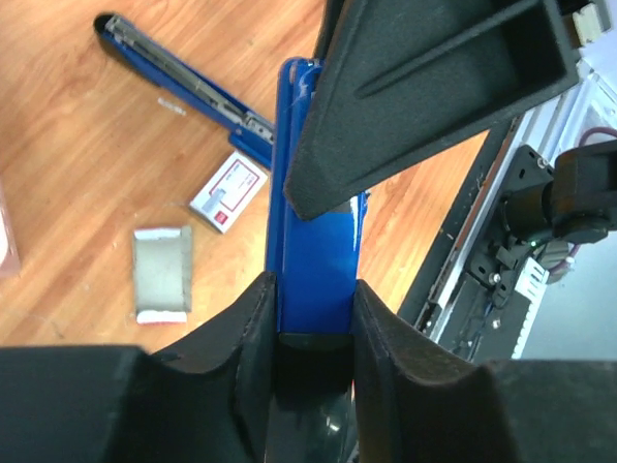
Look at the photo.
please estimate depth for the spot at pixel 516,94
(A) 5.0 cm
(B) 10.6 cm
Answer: B
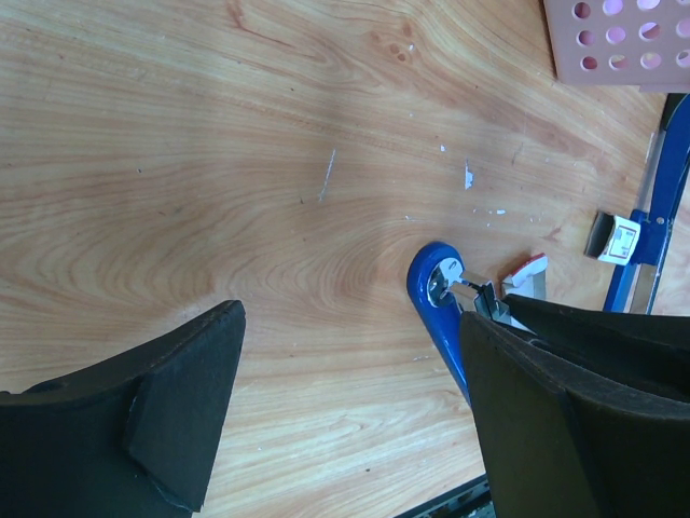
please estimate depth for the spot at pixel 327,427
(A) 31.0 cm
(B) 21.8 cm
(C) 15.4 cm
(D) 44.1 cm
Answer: B
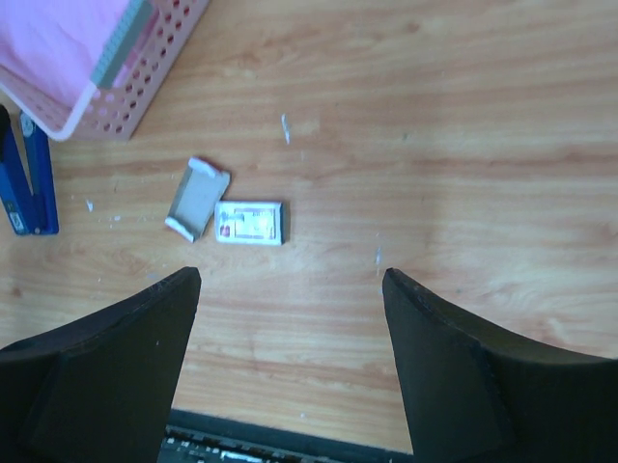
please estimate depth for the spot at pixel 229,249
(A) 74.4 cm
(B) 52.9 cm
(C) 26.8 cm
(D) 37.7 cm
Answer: D
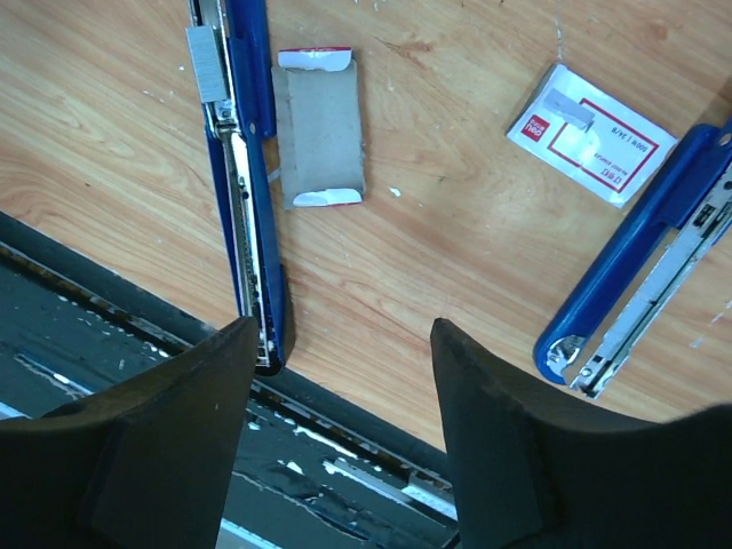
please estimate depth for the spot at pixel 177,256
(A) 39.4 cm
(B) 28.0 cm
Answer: B
